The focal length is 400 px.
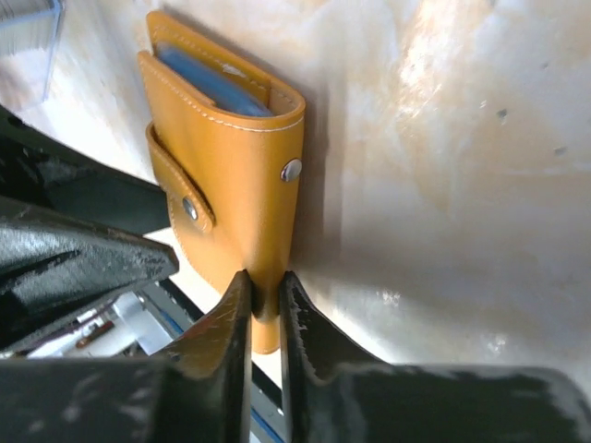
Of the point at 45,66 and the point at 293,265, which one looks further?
the point at 45,66

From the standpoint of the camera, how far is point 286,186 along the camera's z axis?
0.357 feet

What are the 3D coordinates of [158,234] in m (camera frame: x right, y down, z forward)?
(-0.100, 0.010, 0.286)

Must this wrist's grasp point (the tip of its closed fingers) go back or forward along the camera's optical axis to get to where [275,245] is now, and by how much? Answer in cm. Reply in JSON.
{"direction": "back", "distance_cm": 2.7}

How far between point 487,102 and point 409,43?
18 millimetres

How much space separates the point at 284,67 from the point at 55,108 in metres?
0.315

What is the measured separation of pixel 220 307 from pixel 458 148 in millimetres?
67

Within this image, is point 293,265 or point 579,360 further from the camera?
point 293,265

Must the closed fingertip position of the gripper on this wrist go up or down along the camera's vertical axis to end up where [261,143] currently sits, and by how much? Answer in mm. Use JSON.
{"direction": "up", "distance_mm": 41}

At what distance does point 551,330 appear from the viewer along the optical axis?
83 millimetres

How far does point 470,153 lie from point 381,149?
0.068ft

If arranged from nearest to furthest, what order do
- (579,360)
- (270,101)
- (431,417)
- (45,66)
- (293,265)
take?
(431,417) → (579,360) → (270,101) → (293,265) → (45,66)

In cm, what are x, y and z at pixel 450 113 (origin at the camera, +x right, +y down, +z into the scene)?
(2.9, -2.0, 7.5)

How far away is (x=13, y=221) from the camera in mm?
128

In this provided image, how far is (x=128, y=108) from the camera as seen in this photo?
0.201 m

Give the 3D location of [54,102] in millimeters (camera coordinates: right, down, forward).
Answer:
(-206, -101, 331)

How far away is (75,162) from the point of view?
0.163 m

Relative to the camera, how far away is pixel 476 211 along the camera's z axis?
0.082m

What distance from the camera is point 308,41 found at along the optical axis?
0.299 ft

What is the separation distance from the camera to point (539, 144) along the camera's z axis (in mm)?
66

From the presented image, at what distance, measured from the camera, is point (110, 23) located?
165mm

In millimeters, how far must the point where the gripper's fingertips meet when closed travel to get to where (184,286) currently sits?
184

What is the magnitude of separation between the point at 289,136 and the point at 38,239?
9.8cm

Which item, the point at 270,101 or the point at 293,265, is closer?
the point at 270,101

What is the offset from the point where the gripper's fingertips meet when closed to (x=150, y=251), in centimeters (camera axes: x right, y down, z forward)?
(-4.4, -1.0, -0.2)

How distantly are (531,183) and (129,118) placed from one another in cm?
19.3

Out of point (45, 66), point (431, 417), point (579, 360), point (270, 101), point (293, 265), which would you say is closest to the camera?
point (431, 417)
